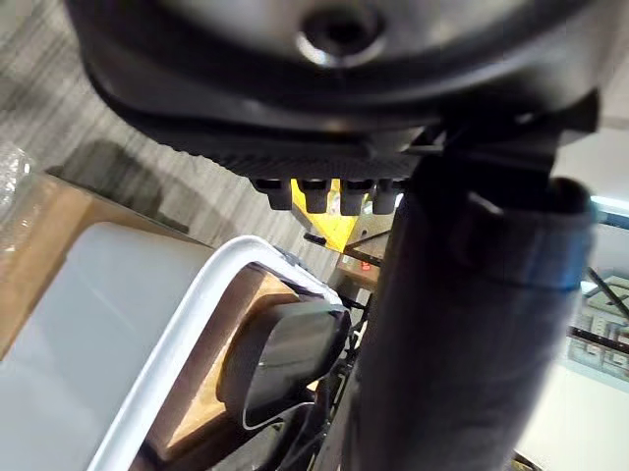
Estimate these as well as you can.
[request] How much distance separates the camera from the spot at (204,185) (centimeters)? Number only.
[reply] 87.6
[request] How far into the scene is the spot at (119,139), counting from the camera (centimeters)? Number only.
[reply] 63.9
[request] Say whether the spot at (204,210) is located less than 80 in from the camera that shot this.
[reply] Yes.
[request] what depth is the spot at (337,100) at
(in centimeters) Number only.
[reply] 4.5
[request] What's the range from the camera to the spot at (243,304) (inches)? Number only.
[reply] 12.9
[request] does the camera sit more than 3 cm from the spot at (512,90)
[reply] Yes.
